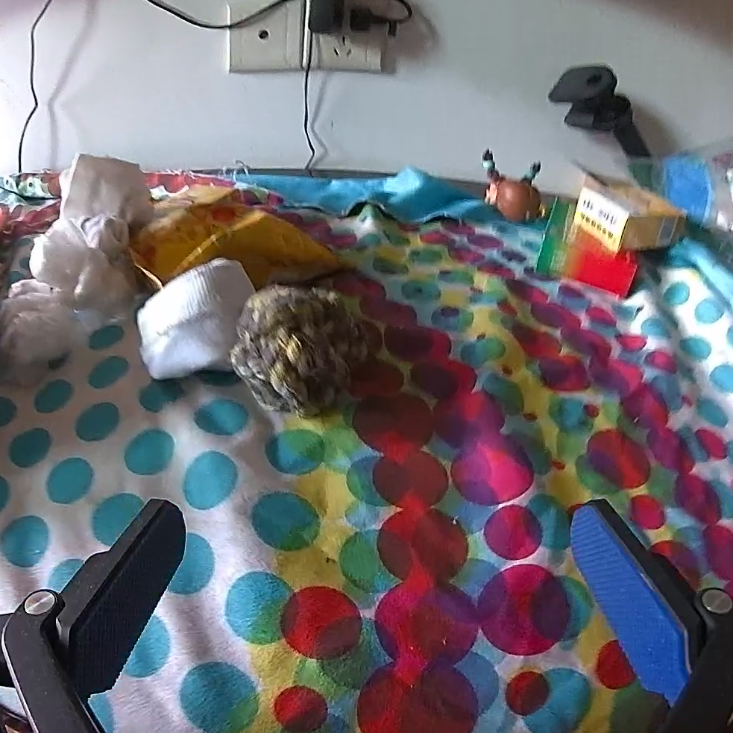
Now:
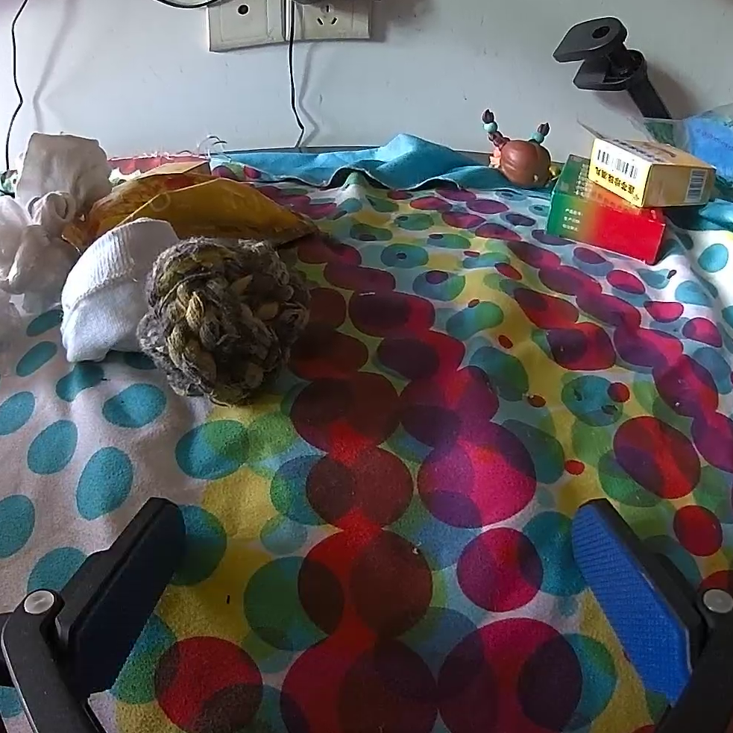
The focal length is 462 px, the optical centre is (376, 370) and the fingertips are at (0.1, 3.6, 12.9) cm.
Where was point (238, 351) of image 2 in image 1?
[324, 379]
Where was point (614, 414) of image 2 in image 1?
[587, 426]
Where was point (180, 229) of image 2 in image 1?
[248, 268]
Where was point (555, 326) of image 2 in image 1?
[543, 356]
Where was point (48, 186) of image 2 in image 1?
[95, 207]
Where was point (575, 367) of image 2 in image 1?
[559, 390]
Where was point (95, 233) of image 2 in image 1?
[156, 261]
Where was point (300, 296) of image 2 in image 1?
[361, 335]
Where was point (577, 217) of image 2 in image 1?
[563, 256]
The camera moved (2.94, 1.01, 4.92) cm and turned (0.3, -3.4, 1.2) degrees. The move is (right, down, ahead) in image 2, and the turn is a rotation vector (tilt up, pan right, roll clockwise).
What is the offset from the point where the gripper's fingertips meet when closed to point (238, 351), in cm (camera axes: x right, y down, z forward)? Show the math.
In image 1: (324, 379)
Lens distortion: small
Corrected for the turn = (324, 379) rotated by (-0.3, 3.4, -1.2) degrees = (352, 382)
Shift in x = 352 − 238 = 114 px
Pixels from centre = 352 − 376 = -24 px
Depth = (focal length × move right − pixels from centre × move ahead) / shift = (462 × 2.94 − (-24) × 4.92) / 114 = (1358.28 − (-118.08)) / 114 = 1476.36 / 114 = 13.0 cm
Right of the camera = (x − centre x) × depth / focal length = (238 − 376) × 13.0 / 462 = -3.9 cm
Down from the camera = (y − centre y) × depth / focal length = (351 − 370) × 13.0 / 462 = -0.5 cm
Offset = (right, down, depth) − fingertips = (-3.9, -0.5, 13.0) − (0.1, 3.6, 12.9) = (-4.0, -4.1, 0.1) cm
If I closed now, would that point be between the fingertips? no
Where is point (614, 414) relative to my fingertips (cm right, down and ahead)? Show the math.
In image 1: (587, 426)
Lens distortion: too large to triangulate
Estimated depth ≈ 14.2 cm
Right of the camera ≈ 8.1 cm
Down from the camera ≈ 1.5 cm
Offset = (right, down, depth) − fingertips = (8.1, 1.5, 14.2) − (0.1, 3.6, 12.9) = (8.0, -2.1, 1.3) cm
If I closed now, would that point be between the fingertips? no
